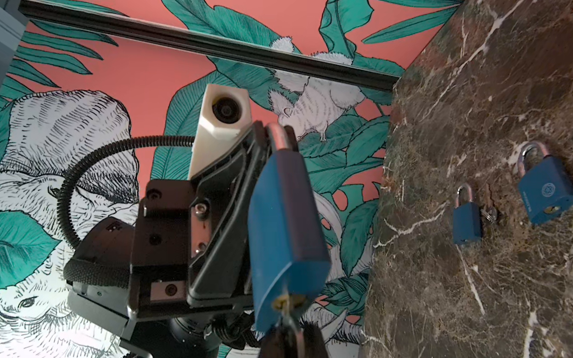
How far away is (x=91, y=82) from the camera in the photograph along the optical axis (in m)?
0.75

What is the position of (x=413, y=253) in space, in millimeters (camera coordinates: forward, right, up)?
(468, 191, -104)

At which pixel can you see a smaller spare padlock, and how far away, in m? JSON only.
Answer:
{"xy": [465, 220], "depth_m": 0.329}

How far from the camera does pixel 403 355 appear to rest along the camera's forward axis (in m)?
0.44

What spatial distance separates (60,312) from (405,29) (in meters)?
0.90

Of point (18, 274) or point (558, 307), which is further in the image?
point (18, 274)

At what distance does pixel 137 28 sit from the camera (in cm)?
75.4

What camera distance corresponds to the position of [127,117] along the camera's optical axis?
2.428ft

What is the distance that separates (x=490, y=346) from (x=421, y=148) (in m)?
0.29

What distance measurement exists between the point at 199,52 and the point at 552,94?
0.72 meters

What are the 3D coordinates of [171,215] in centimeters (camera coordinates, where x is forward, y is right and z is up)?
(17.7, -6.6, -1.9)

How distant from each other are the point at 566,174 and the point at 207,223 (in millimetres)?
256

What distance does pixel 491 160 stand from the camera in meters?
0.32

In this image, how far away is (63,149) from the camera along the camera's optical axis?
72.3 cm

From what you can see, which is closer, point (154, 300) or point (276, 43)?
point (154, 300)

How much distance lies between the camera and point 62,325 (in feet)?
2.22

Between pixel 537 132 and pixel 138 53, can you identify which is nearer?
pixel 537 132

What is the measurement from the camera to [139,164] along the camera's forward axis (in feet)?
2.38

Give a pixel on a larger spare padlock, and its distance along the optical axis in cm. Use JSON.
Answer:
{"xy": [547, 190], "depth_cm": 22.9}
